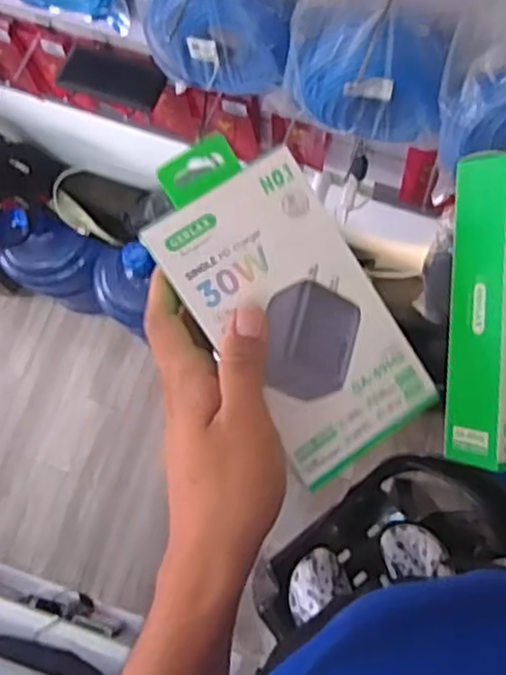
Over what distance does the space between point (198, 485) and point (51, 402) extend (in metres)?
1.641

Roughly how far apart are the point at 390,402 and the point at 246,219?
0.422ft

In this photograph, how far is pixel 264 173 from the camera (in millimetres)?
367

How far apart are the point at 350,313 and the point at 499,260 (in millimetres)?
85

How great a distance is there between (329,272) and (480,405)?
0.106 meters

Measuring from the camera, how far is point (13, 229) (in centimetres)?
153.9

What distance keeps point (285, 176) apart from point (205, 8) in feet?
1.305

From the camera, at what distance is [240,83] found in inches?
30.43

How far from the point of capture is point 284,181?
368mm

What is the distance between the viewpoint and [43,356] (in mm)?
1921

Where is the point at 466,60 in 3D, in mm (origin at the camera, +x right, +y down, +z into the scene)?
(203, -265, 621)

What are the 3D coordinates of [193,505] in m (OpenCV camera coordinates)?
(-0.028, 0.079, 0.356)

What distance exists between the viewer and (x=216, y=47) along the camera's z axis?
719 millimetres

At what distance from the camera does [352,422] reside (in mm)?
389

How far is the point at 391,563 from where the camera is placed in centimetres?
135.6

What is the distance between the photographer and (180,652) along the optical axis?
35.6 centimetres

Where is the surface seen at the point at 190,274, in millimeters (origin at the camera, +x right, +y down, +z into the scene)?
(-31, -35, 365)

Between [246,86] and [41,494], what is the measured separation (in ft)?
4.519
